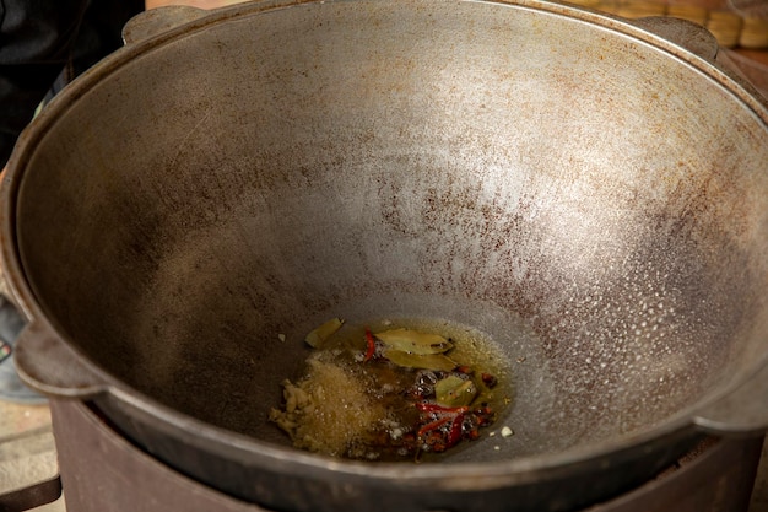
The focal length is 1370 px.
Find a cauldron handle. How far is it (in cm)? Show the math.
Pixel: (55, 365)
Opposite edges: (17, 339), (98, 394)
Span in pixels = √((98 - 17)² + (394 - 339)²) = 98 px
Actual span ≈ 7.1 cm
Depth = focal length · actual span / span in pixels = 1370 · 7.1 / 98 = 99.3 cm
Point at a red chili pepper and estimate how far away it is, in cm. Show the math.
Pixel: (439, 408)
Opposite edges: (416, 407), (468, 410)
Span in pixels = √((468 - 416)² + (410 - 407)²) = 52 px
Actual span ≈ 4.9 cm
Depth = focal length · actual span / span in pixels = 1370 · 4.9 / 52 = 129.1 cm
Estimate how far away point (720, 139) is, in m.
1.285
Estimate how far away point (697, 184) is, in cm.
130.8
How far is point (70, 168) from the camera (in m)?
1.232
